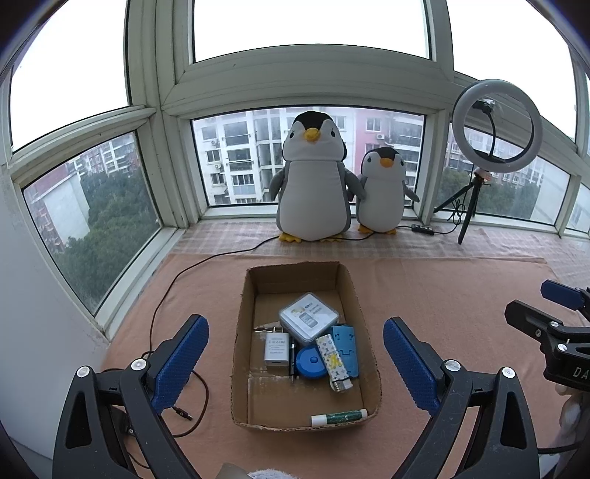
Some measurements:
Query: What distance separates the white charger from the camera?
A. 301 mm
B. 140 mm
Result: A. 301 mm
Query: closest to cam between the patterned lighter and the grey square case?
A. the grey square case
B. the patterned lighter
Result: B. the patterned lighter
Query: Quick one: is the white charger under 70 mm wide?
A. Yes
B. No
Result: A. Yes
